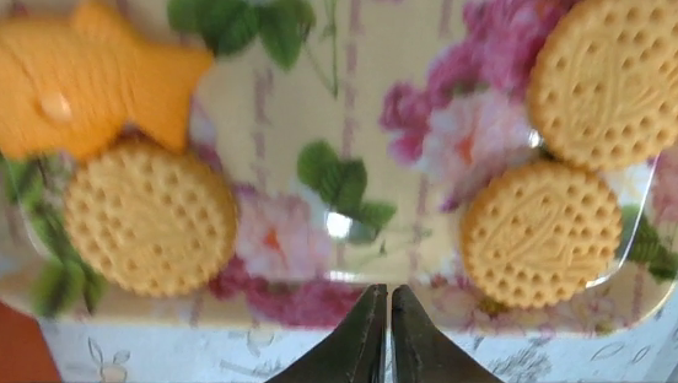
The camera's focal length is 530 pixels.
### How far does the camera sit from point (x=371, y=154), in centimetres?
Close to 15.8 centimetres.

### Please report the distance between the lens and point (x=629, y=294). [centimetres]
That's 16.9 centimetres.

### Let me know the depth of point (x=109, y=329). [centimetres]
I'd say 18.7 centimetres.

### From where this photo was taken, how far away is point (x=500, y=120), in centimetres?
It's about 15.1 centimetres away.

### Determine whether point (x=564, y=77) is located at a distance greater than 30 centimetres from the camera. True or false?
False.

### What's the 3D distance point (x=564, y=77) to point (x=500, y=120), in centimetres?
Approximately 2.1 centimetres.

